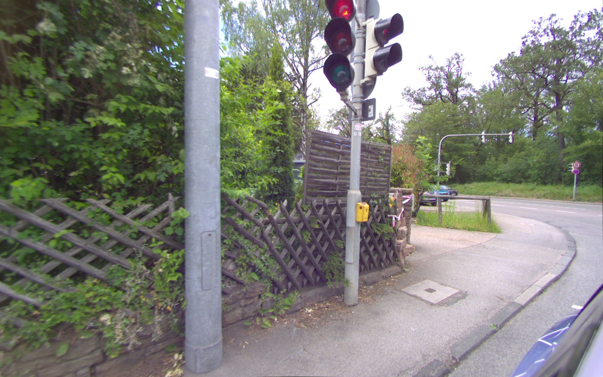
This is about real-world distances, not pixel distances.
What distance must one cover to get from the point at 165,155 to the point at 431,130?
174ft

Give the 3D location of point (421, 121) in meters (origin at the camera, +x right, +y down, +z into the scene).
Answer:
(20.56, -10.12, 51.92)

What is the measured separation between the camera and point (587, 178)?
116 ft

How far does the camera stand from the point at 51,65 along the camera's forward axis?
200 cm

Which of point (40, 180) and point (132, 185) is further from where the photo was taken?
point (132, 185)

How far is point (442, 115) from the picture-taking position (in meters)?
46.7

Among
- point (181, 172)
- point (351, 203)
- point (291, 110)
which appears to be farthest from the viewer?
point (181, 172)

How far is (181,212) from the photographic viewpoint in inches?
89.9

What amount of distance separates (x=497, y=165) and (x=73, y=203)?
52.0m

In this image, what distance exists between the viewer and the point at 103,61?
197cm

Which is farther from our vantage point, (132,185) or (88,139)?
(132,185)

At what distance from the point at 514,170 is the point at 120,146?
4799 cm

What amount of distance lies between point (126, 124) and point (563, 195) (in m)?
37.5

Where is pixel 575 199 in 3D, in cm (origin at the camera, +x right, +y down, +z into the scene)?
(2442, 124, 2739)

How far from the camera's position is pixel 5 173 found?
2147 millimetres

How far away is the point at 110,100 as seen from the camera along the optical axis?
85.4 inches

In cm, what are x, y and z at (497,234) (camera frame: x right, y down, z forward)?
(541, 129, 845)

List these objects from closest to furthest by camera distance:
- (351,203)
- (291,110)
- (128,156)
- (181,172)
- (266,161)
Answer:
(128,156)
(351,203)
(266,161)
(291,110)
(181,172)

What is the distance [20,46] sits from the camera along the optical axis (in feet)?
6.72

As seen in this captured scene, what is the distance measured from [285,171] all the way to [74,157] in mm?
2839

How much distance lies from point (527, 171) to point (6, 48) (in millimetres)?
49215

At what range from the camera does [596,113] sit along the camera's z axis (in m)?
29.8

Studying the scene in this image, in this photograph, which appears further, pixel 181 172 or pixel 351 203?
pixel 181 172
